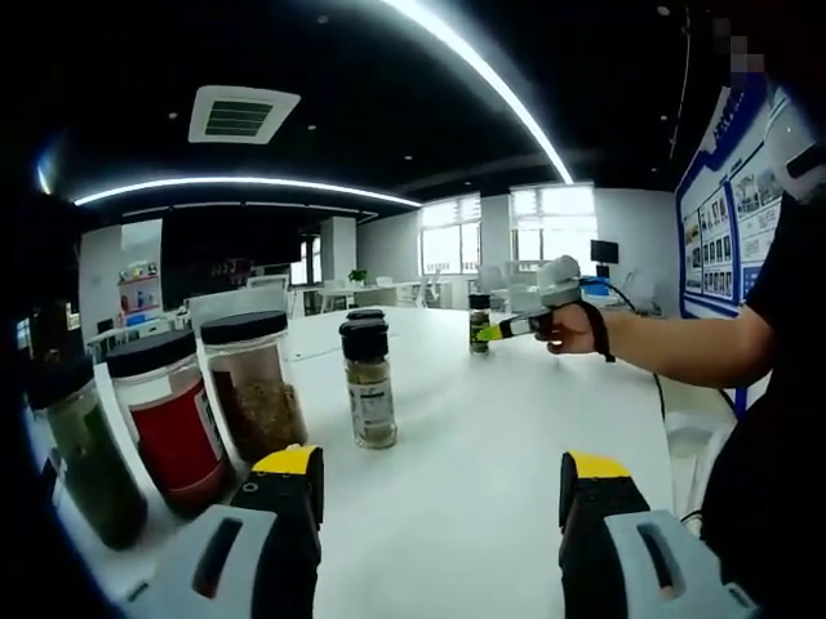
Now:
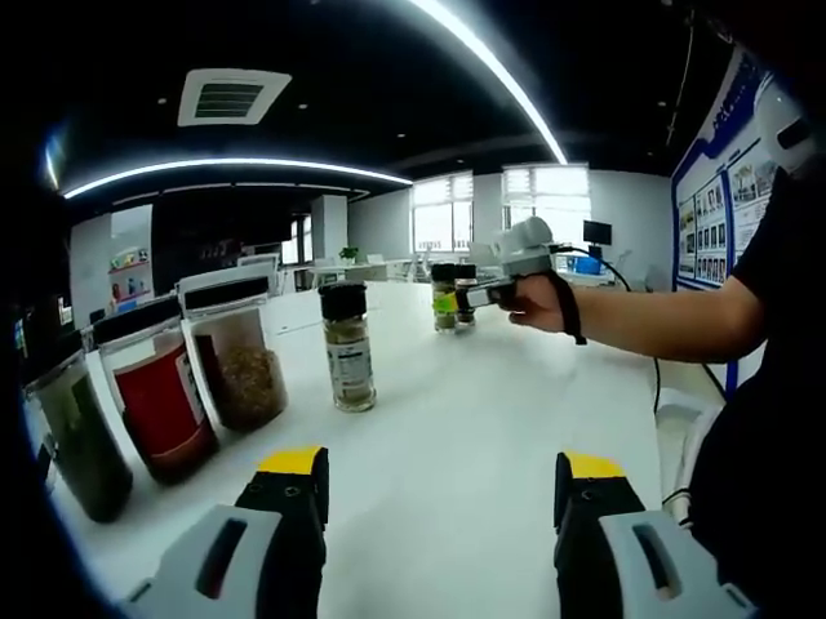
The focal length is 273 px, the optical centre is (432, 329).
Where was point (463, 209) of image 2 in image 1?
[471, 231]
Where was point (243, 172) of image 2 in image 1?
[253, 191]
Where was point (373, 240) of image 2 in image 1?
[382, 262]
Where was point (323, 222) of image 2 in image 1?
[332, 243]
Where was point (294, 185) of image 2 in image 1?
[304, 205]
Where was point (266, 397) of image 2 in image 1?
[286, 433]
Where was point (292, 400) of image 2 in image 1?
[311, 435]
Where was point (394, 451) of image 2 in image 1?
[418, 490]
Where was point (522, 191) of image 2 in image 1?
[529, 212]
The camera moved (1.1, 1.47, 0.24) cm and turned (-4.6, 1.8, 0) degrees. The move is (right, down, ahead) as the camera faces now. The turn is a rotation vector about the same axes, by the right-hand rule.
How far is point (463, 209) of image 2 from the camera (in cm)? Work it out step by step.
Match in image 1: (471, 231)
Lens distortion: too large to triangulate
Depth ≈ 491.7 cm
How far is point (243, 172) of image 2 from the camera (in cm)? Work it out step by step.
Match in image 1: (253, 191)
Lens distortion: too large to triangulate
Depth ≈ 316.3 cm
